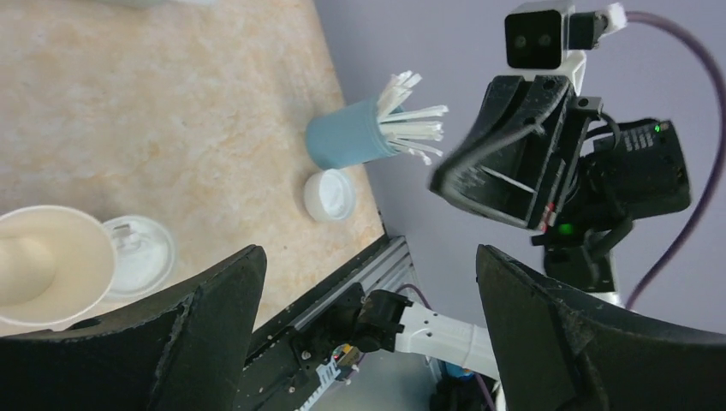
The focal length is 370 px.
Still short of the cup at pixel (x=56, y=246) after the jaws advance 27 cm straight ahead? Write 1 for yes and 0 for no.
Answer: 0
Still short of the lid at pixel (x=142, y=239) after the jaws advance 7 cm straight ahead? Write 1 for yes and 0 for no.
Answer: 1
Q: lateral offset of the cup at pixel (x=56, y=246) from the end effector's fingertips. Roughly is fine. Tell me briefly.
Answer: Maybe 29 cm left.
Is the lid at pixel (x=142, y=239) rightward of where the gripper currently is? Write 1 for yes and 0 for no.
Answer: 0
